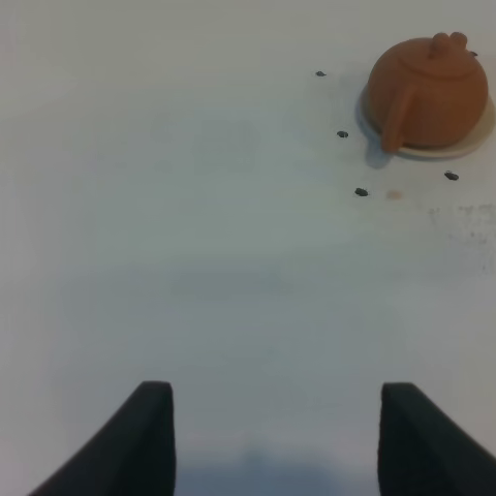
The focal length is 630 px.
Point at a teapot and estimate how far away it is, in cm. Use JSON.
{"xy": [426, 92], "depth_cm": 43.1}
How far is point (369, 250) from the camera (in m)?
0.432
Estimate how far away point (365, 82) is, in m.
0.538
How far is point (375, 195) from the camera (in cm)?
46.3
